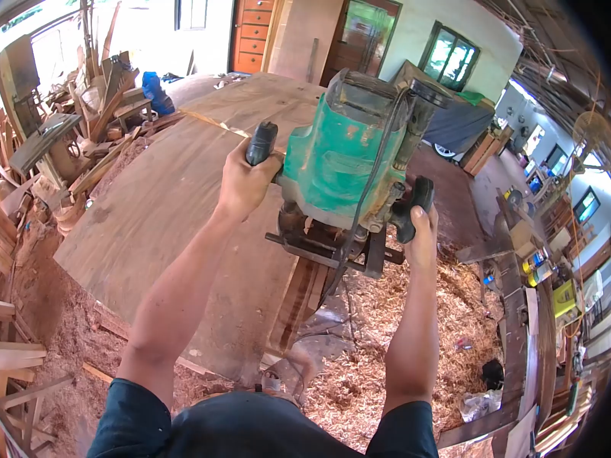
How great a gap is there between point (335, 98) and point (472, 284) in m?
2.432

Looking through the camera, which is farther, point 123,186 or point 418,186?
point 123,186

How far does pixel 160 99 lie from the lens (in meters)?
2.181

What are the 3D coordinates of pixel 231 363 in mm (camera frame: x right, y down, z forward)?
(-210, 401, 586)

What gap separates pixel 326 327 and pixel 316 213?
4.530ft

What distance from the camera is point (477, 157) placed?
3.444 metres

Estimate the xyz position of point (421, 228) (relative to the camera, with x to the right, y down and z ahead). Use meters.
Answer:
(0.159, -0.001, 0.294)

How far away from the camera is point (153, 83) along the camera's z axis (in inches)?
77.76

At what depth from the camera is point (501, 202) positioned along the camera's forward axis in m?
1.677

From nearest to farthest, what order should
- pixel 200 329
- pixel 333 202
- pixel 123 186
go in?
pixel 333 202 < pixel 200 329 < pixel 123 186

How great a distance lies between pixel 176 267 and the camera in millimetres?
269

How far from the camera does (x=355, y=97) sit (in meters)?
0.193

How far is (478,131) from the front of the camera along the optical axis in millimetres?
3082

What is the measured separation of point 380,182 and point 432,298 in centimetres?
20.5

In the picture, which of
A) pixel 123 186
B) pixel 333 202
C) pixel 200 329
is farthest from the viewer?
pixel 123 186

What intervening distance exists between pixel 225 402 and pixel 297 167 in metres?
0.497

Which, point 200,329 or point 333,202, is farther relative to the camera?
point 200,329

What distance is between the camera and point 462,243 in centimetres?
231.8

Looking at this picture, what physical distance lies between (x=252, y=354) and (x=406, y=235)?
56.0cm

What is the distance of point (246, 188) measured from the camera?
0.296 metres

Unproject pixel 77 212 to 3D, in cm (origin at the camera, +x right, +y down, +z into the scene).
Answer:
(-176.6, -14.4, 117.5)

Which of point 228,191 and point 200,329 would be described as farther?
point 200,329

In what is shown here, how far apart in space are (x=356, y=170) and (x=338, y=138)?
0.137 feet
